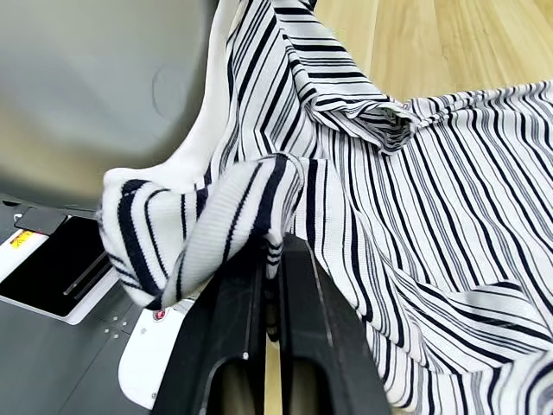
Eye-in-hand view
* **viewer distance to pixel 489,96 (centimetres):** 25.3
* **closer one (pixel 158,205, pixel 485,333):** pixel 158,205
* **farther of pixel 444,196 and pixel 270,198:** pixel 444,196
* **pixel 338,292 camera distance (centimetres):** 6.3
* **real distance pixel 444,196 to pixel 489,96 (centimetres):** 12.2
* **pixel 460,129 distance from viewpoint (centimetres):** 25.0
